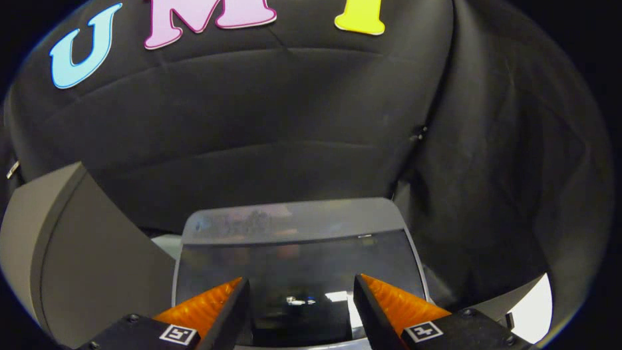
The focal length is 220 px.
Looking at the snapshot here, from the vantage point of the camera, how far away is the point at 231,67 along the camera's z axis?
48.6 centimetres

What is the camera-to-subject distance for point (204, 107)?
0.542 metres

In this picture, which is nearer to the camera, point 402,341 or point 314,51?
point 402,341

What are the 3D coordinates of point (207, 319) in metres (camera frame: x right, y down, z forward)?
(-0.053, 0.084, 0.079)

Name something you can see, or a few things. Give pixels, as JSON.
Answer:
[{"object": "washing machine", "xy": [298, 218]}]

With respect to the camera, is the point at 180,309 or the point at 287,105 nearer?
the point at 180,309

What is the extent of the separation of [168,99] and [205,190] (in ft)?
1.333

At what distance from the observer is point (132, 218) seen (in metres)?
0.736

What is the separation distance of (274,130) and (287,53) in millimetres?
270

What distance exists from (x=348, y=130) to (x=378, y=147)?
0.507 ft

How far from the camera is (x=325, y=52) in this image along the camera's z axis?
19.99 inches

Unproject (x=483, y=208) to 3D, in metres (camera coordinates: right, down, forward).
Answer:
(0.600, 0.114, 0.572)

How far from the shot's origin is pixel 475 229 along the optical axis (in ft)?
1.985

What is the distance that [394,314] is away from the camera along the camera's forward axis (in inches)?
3.46

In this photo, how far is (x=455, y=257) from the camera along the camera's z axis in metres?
0.695

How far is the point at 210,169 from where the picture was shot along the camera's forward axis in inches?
26.97

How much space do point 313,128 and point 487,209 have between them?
2.214ft

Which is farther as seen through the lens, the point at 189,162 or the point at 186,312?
the point at 189,162
